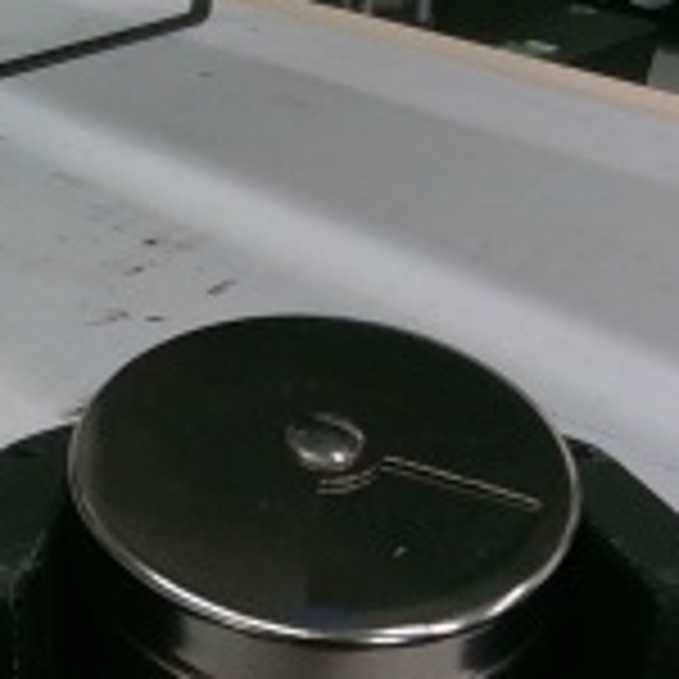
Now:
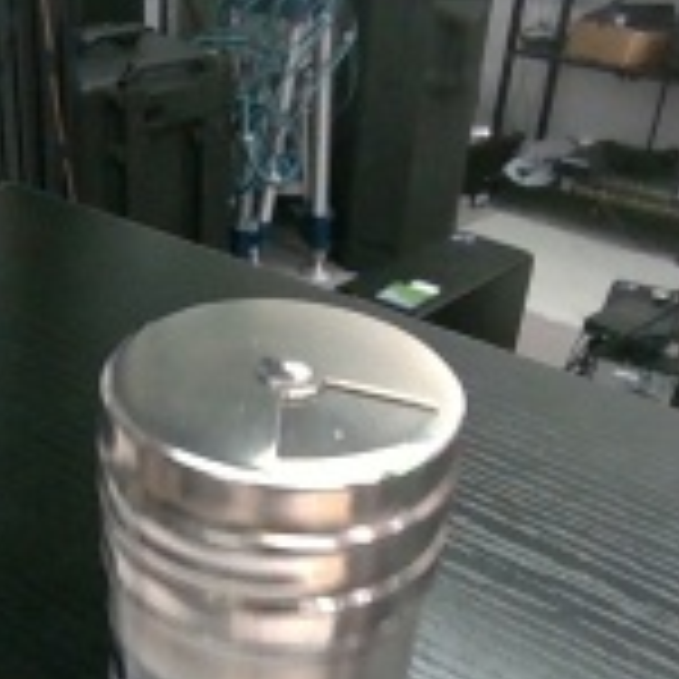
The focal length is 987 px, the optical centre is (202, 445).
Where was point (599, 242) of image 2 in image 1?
out of view
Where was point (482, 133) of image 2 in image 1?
out of view
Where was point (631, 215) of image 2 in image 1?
out of view
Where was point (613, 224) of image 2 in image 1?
out of view
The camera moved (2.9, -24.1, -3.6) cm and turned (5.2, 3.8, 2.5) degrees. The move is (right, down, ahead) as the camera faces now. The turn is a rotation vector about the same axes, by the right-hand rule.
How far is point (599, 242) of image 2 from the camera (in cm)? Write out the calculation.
Same point in image 1: out of view, so can't triangulate
Estimated depth: about 285.4 cm
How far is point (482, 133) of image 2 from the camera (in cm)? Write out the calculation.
Same point in image 1: out of view, so can't triangulate
Estimated depth: about 308.8 cm
